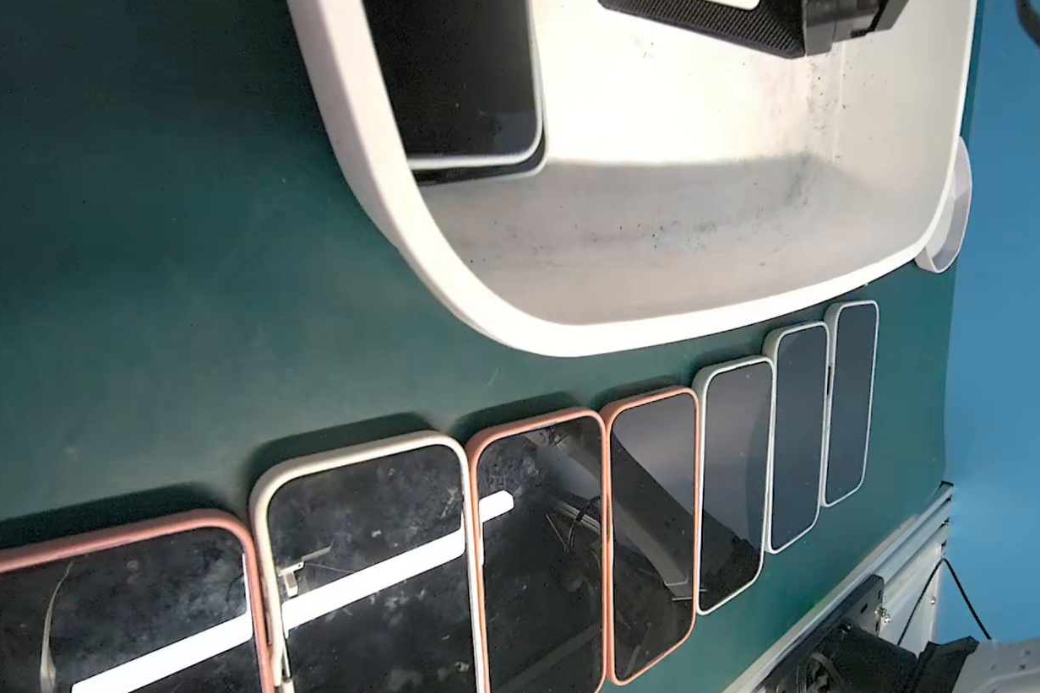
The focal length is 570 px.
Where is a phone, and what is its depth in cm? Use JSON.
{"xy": [734, 386], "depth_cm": 35.0}
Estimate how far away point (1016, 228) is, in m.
0.569
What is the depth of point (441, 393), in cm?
22.4
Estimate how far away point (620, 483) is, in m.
0.294
